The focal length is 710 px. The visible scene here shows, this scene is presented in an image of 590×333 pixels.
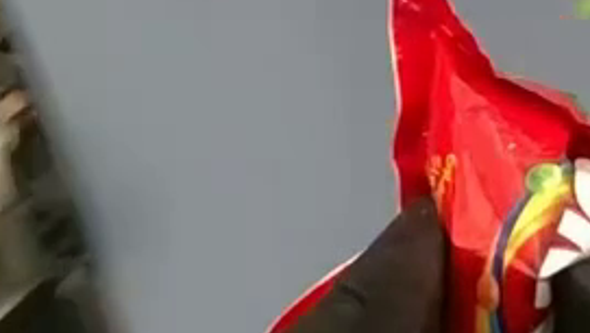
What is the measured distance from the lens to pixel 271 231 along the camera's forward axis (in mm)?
426

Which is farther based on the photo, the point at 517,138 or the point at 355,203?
the point at 355,203

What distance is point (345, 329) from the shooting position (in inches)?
2.60

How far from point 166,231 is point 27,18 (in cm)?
18.0

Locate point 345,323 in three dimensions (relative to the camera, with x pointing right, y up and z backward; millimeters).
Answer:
(5, -15, -68)

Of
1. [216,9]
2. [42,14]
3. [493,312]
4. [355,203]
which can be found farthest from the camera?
[42,14]

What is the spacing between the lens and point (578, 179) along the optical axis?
82 mm

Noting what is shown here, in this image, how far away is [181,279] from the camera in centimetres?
45.4

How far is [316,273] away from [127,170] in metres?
0.143

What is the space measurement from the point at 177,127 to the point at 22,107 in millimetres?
123

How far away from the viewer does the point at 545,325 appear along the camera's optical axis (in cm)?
8.3

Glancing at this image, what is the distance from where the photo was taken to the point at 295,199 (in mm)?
419

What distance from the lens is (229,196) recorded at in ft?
1.438

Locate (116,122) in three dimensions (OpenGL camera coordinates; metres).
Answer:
(-0.110, 0.029, -0.475)

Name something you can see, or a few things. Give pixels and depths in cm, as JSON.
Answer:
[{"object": "red candy packet", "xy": [541, 284], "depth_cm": 8.1}]

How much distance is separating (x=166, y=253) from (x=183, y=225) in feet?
0.070

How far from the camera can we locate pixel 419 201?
0.101 m

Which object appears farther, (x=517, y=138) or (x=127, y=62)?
(x=127, y=62)
